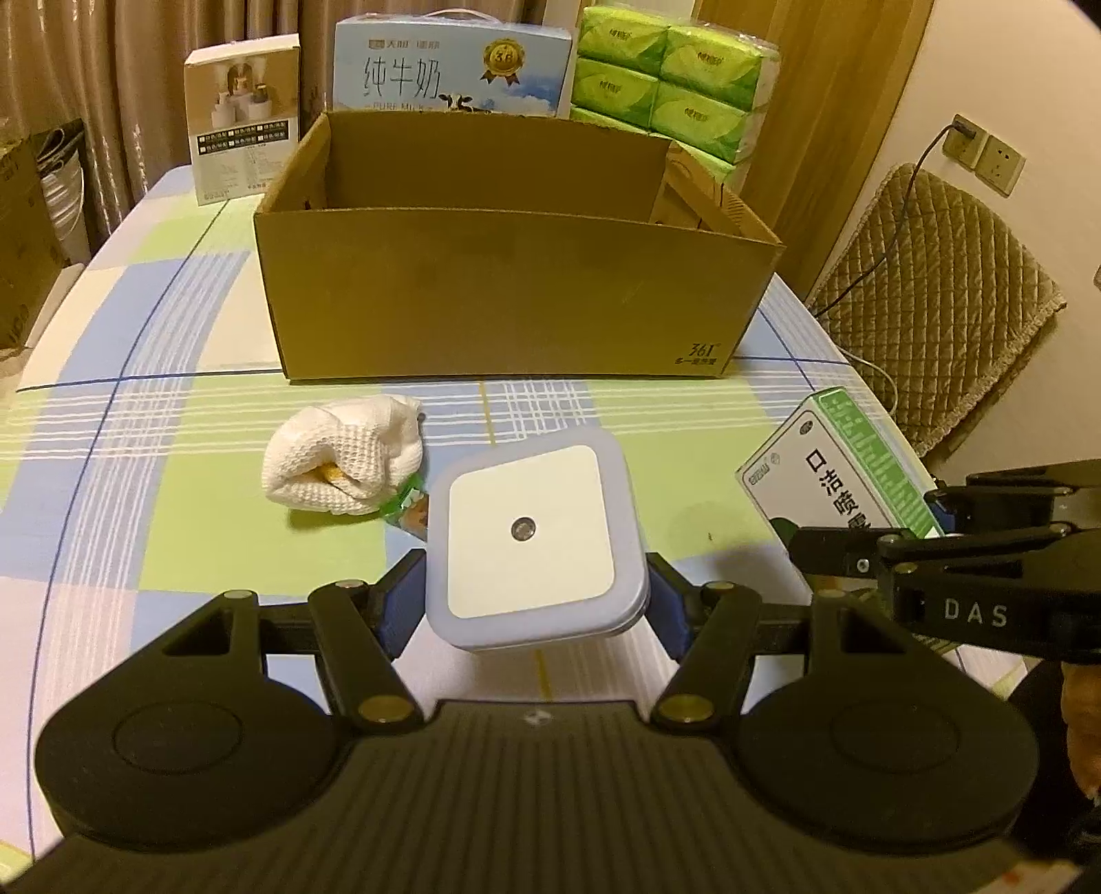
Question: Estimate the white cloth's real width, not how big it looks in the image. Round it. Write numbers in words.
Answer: six centimetres

